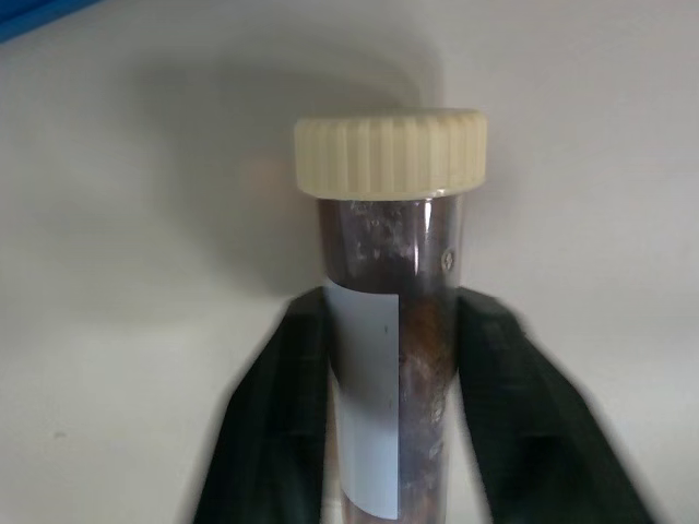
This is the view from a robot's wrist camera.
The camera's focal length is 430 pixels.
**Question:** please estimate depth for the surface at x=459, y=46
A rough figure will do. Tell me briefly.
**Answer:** Looks like 0.08 meters.

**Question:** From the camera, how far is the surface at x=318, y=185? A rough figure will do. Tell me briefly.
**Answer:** About 0.08 meters from the camera.

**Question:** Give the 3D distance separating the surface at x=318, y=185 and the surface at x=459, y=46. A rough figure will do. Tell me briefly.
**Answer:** Straight line: 0.04 meters.

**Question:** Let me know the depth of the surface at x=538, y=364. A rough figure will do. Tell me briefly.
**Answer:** Approximately 0.07 meters.

